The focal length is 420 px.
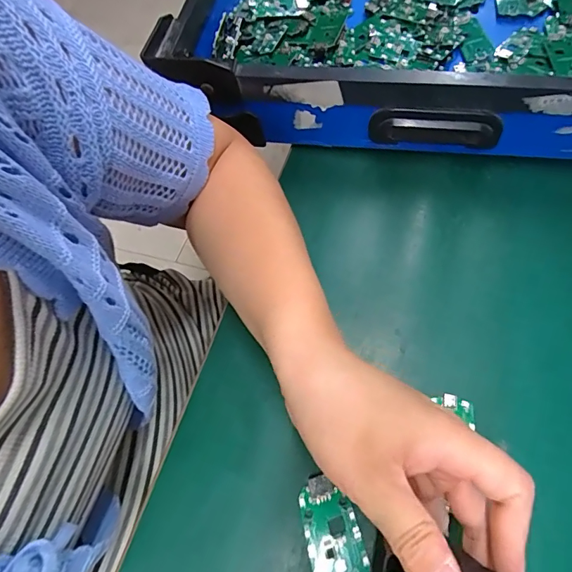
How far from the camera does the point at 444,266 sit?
1.021 feet

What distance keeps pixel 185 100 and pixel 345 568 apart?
0.292m

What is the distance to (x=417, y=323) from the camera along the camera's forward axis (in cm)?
30.0

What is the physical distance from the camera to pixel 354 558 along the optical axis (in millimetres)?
255

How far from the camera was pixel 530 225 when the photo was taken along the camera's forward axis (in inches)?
12.28

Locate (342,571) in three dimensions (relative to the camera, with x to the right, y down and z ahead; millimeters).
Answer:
(35, 155, 254)

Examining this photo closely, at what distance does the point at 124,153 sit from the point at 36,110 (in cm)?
4.7

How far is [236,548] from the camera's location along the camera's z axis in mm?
268

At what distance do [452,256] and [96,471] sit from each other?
27.0cm

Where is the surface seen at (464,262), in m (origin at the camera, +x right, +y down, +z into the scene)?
(0.141, -0.019, 0.310)

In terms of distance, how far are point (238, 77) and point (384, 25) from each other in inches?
8.25

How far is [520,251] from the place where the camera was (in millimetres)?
309

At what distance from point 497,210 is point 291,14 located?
31.4 centimetres

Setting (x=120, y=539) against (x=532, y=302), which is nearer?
(x=532, y=302)

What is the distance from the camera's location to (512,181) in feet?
1.074

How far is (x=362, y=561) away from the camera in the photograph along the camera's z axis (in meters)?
0.254

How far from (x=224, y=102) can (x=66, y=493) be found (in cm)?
27.1

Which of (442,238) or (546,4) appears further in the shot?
(546,4)

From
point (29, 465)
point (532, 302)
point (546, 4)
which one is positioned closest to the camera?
point (29, 465)

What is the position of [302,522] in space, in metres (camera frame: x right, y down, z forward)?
(0.013, 0.133, 0.265)

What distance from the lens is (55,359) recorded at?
23.4 cm

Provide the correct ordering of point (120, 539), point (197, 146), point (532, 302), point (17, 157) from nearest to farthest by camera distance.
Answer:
1. point (17, 157)
2. point (197, 146)
3. point (532, 302)
4. point (120, 539)

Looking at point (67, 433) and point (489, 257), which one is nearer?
point (67, 433)
